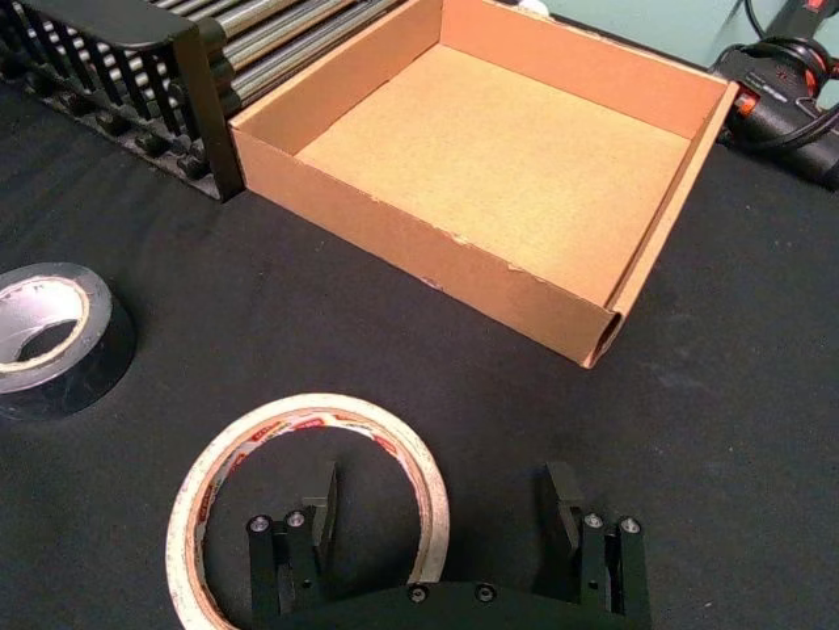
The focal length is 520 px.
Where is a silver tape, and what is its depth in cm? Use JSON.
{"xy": [83, 376], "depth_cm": 19.0}
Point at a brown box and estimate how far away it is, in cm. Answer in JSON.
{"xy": [395, 251], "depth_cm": 24.1}
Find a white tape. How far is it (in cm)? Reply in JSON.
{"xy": [304, 414], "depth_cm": 20.1}
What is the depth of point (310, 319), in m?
0.23
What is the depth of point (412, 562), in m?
0.18
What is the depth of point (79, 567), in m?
0.17
